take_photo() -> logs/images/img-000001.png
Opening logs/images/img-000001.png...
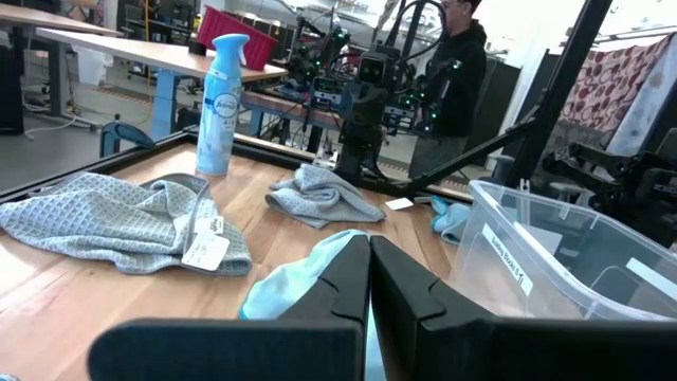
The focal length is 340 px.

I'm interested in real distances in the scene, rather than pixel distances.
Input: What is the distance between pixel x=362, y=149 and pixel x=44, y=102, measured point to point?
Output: 404.6 cm
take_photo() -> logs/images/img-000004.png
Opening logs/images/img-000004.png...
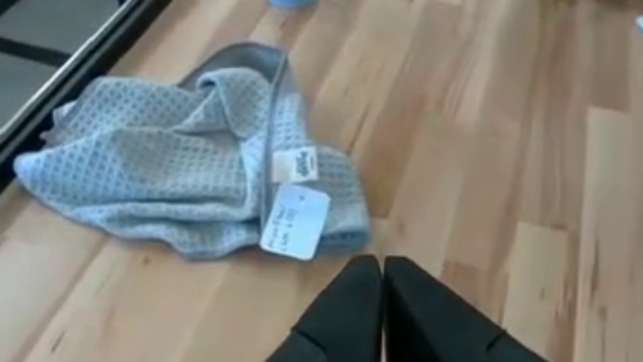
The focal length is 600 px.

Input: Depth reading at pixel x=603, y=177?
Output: 45.1 cm
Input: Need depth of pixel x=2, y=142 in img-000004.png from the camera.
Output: 44.8 cm
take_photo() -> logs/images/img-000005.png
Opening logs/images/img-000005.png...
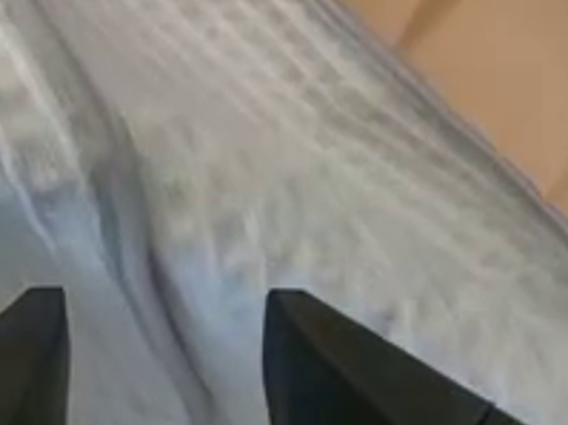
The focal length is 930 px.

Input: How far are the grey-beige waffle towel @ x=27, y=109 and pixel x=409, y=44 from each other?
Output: 19.4 cm
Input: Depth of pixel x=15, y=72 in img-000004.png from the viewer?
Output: 190.1 cm
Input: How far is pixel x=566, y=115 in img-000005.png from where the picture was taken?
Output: 32.5 cm
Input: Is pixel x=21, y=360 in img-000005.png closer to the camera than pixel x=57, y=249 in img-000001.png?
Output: yes
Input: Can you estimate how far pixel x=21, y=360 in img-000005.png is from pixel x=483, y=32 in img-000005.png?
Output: 25.2 cm
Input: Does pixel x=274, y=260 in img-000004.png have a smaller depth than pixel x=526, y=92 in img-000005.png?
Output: no
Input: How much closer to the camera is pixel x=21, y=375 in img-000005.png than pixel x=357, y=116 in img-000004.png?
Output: 41.9 cm
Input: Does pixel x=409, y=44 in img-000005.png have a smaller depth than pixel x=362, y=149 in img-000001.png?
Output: yes
